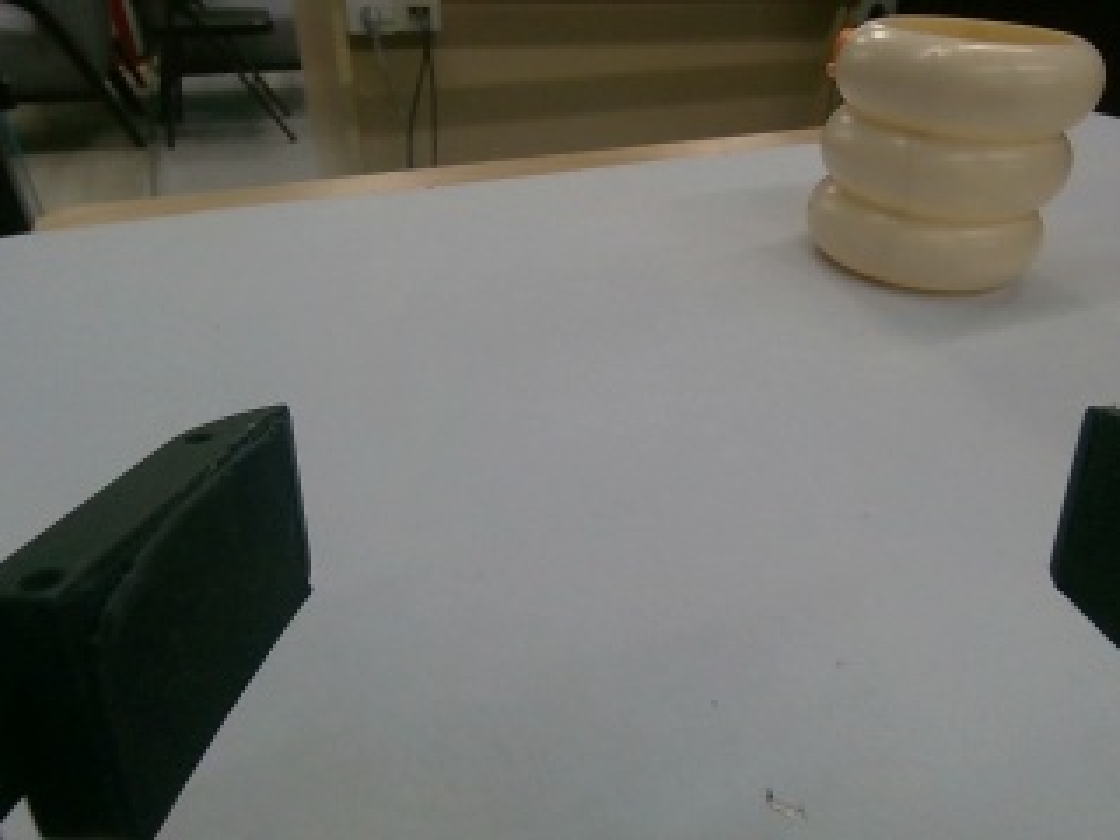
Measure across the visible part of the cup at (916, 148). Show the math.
Actual span: about 10.1 cm
Opposite edges: (824, 134), (1069, 173)
Apparent span = sqrt((1069 - 824)^2 + (173 - 134)^2) = 248 px
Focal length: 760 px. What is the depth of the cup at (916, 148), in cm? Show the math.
Depth = focal length * actual span / apparent span = 760 * 10.1 / 248 = 31.0 cm
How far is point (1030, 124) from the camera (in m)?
0.286
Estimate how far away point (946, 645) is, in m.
0.176
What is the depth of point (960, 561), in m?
0.199
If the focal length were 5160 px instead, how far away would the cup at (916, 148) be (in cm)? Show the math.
Depth = focal length * actual span / apparent span = 5160 * 10.1 / 248 = 210.1 cm
